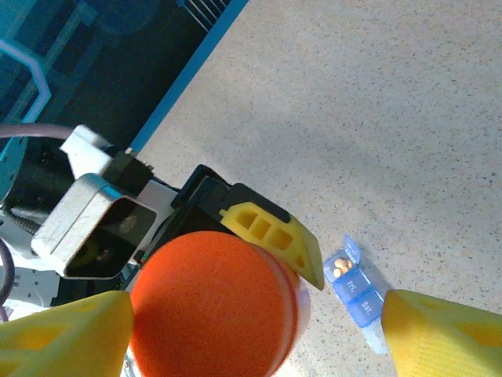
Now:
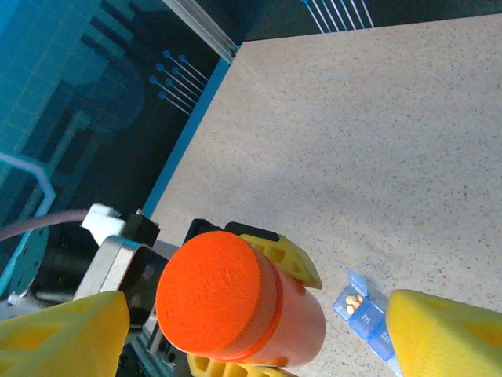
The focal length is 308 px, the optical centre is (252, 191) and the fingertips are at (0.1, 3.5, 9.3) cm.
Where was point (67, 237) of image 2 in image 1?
[49, 153]
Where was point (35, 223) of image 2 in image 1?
[17, 130]
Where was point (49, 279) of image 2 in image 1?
[25, 196]
